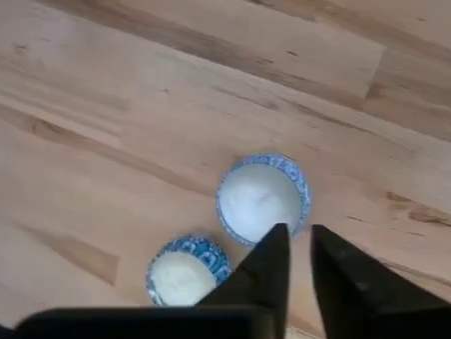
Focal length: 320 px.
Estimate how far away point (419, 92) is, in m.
0.21
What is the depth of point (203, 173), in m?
0.25
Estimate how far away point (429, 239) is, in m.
0.23
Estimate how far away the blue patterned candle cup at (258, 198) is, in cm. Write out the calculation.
True size ≈ 6.3 cm
Opposite edges: (217, 209), (307, 186)
Size in pixels = √((307 - 217)² + (209 - 186)²) = 93 px
Depth = focal length × true size / size in pixels = 320 × 6.3 / 93 = 21.7 cm
